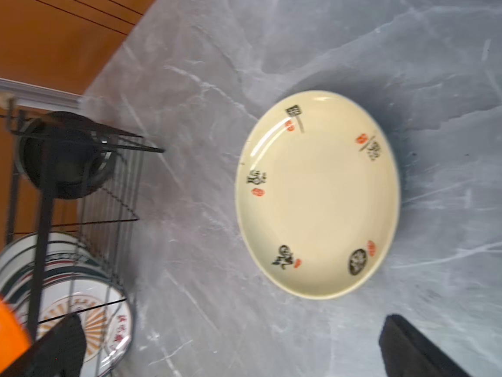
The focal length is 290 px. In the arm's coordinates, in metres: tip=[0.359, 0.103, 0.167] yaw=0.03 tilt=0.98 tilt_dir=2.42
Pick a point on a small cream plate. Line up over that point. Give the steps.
Small cream plate: at (317, 185)
Spot straight below the gripper: (402, 261)
Gap right in the image ≈ -0.063 m
Gap up in the image ≈ 0.052 m
Image right, in the arm's axes = (cos(yaw), sin(yaw)) = (cos(0.03), sin(0.03)) = (1.000, 0.030)
Image up, in the arm's axes = (-sin(yaw), cos(yaw)) = (-0.030, 1.000)
Move = gap right * image right + gap up * image up = -0.063 * (1.000, 0.030) + 0.052 * (-0.030, 1.000) = (-0.065, 0.050) m
New position = tip + move = (0.359, 0.103) + (-0.065, 0.050) = (0.294, 0.153) m
Length of the move = sqrt((-0.065)^2 + 0.050^2) = 0.082 m
Lined up before the move (within 0.02 m)? 0.082 >= 0.02, so no
